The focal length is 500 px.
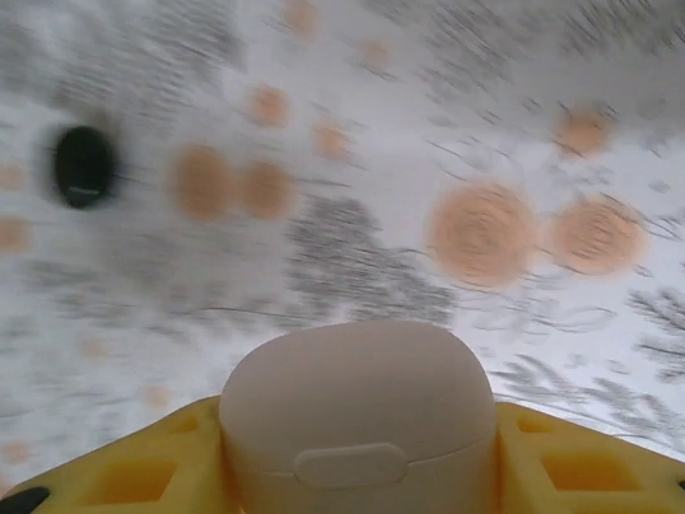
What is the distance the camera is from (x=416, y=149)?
0.20 m

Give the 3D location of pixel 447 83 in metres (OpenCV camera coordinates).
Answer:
(0.042, -0.070, 0.195)

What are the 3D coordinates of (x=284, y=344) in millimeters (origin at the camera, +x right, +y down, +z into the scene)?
(-10, 15, 90)

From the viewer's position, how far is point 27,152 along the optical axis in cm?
32.6

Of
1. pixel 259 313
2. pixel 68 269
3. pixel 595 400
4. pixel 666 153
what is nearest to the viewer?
pixel 666 153

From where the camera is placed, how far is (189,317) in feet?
0.91

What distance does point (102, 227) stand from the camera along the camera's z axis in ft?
0.99

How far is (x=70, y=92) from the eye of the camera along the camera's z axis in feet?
0.98

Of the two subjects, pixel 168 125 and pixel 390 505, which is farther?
pixel 168 125

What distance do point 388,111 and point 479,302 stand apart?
0.09 metres

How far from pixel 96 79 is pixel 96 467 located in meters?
0.28

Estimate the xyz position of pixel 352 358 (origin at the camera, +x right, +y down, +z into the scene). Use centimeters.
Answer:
(0.2, 1.7, 8.3)

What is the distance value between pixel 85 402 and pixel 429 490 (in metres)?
0.32

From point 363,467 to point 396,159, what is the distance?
15.4 cm

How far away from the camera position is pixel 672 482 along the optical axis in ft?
0.20

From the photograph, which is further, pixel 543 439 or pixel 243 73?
pixel 243 73

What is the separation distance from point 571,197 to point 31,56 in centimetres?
32.8

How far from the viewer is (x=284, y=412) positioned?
0.08 m

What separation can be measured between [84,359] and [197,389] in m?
0.10

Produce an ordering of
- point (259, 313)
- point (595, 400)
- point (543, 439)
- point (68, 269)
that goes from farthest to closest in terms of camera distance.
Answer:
point (68, 269), point (259, 313), point (595, 400), point (543, 439)

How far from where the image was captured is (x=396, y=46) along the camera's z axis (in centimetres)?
20.3

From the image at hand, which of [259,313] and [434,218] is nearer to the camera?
[434,218]

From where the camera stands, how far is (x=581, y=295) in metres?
0.18
